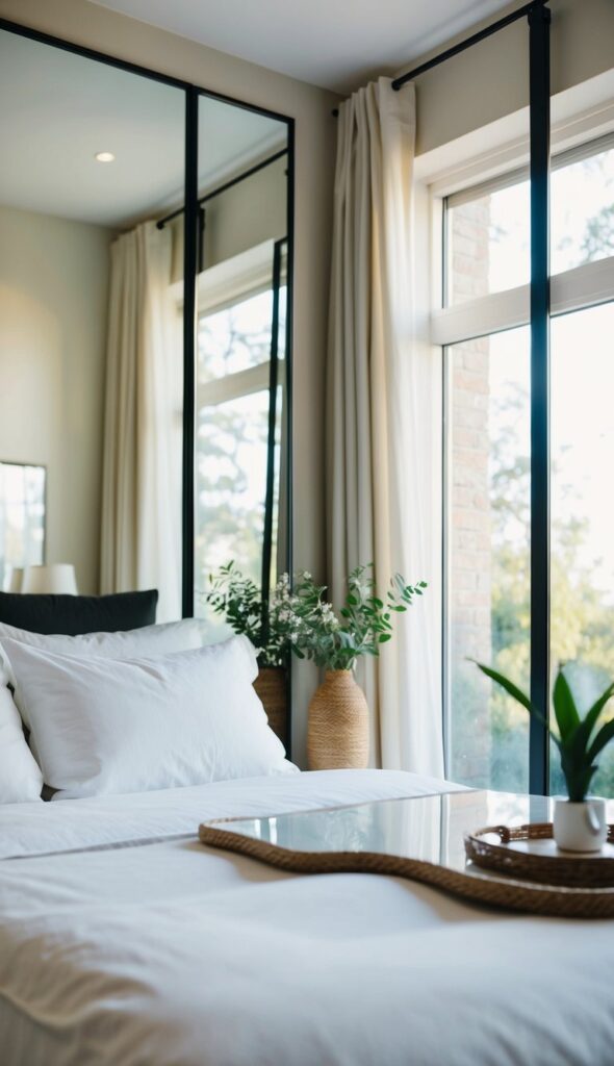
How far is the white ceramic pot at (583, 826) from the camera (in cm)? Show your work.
Edge pixels: (586, 800), (586, 853)
Physical size ~ 8.1 cm
Size in pixels = 853 - 800 = 53 px
Focal length ~ 1080 px
Depth = focal length * physical size / size in pixels = 1080 * 8.1 / 53 = 165.1 cm
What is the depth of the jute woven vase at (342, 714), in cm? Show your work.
Edge pixels: (339, 670), (338, 769)
Physical size ~ 33.2 cm
Size in pixels = sqrt((339 - 338)**2 + (769 - 670)**2) = 99 px
Depth = focal length * physical size / size in pixels = 1080 * 33.2 / 99 = 362.2 cm
